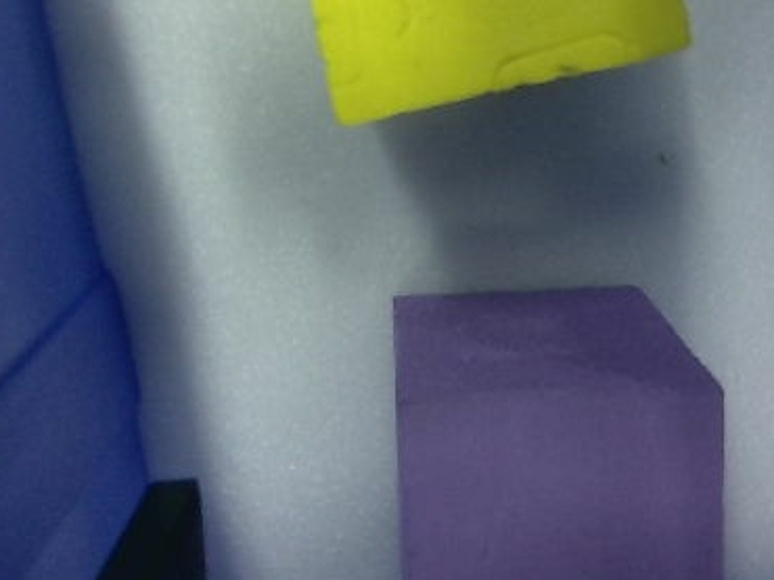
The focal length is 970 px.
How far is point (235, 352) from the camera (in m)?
0.23
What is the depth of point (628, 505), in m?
0.17
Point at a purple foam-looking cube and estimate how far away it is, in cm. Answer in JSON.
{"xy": [557, 413], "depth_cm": 17.0}
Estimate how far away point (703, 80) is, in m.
0.22
